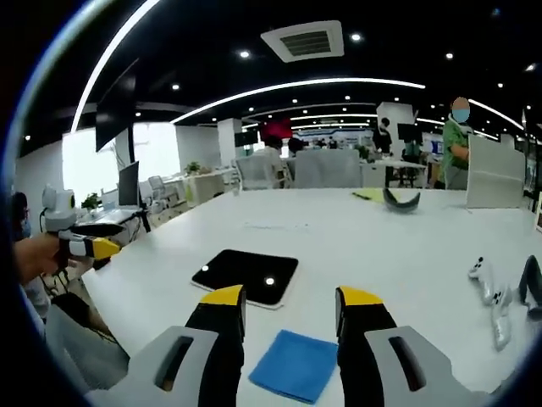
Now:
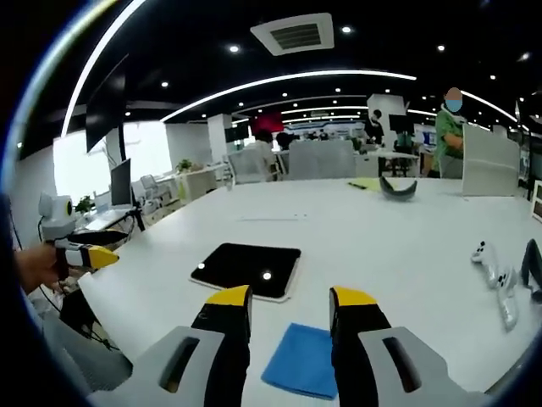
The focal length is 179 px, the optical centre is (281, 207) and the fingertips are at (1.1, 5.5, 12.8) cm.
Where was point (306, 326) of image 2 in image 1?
[295, 333]
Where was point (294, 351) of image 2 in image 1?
[283, 356]
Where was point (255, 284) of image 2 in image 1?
[251, 288]
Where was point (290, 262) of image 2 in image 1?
[288, 270]
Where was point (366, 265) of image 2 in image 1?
[362, 277]
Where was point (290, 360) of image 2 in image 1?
[277, 364]
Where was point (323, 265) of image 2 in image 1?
[321, 275]
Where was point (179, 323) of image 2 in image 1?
[173, 323]
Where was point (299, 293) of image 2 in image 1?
[293, 301]
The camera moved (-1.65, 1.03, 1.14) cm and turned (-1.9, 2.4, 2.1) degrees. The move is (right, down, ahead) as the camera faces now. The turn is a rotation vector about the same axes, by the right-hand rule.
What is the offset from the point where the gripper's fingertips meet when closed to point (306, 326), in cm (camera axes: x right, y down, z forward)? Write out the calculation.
Match in image 1: (295, 333)
Lens distortion: too large to triangulate
Depth ≈ 21.6 cm
Right of the camera ≈ 3.5 cm
Down from the camera ≈ 17.1 cm
From the fingertips = (right, down, depth) − fingertips = (3.5, 17.1, 21.6) − (1.1, 5.5, 12.8) = (2.4, 11.6, 8.8) cm
Between the fingers? no
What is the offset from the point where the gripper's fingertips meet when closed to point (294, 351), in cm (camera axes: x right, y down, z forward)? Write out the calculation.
Match in image 1: (283, 356)
Lens distortion: too large to triangulate
Depth ≈ 18.2 cm
Right of the camera ≈ 1.7 cm
Down from the camera ≈ 19.2 cm
From the fingertips = (right, down, depth) − fingertips = (1.7, 19.2, 18.2) − (1.1, 5.5, 12.8) = (0.6, 13.7, 5.4) cm
Between the fingers? no
